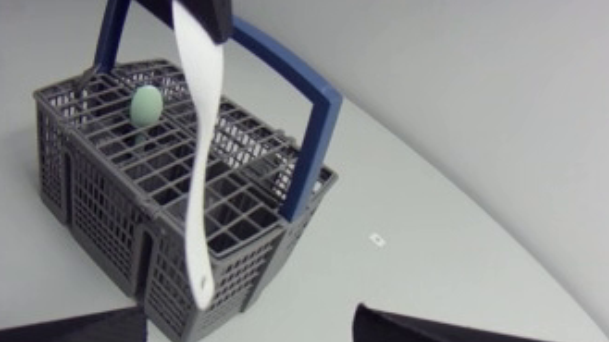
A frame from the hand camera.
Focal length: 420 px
Prompt: Give the depth of pixel (228, 278) relative to the camera.
Response: ~10.2 inches

Prompt: From the camera, how far is pixel (267, 52)?
Response: ~9.5 inches

Prompt: How far away from the viewer does pixel (8, 270) sit?
Response: ~11.0 inches

Prompt: Pixel (315, 10) closer than pixel (254, 106)?
Response: nope

Prompt: Tell me how far into the scene pixel (284, 143) sits, measured from the camera.
Response: ~13.6 inches

Prompt: Along the viewing direction, how far away is pixel (596, 302)?
Response: ~22.1 inches

